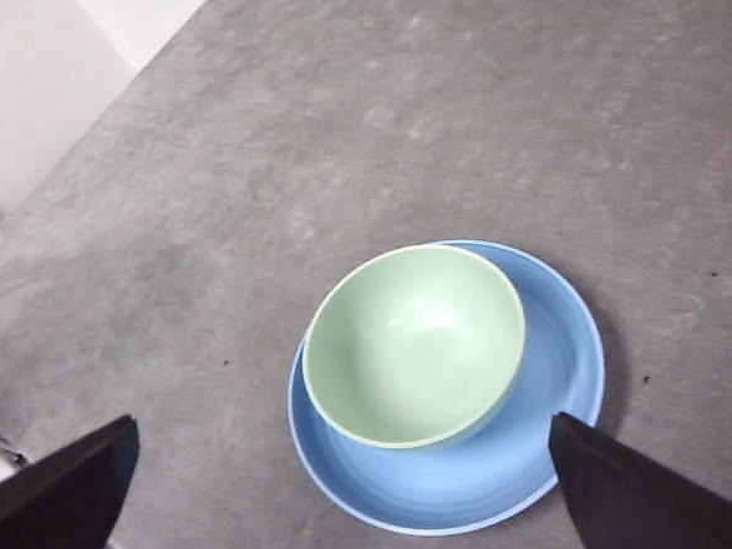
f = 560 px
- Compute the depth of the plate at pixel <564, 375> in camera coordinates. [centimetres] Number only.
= 33.6
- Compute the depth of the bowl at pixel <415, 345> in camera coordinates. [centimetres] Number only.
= 39.0
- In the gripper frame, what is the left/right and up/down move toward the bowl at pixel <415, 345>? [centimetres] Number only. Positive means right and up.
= +4.9, -10.1
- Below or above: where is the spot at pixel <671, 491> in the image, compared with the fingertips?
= below
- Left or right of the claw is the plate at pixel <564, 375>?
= right
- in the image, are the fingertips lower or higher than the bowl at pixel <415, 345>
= lower
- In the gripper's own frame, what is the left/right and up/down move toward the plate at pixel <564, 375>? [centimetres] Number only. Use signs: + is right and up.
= +13.1, -9.3
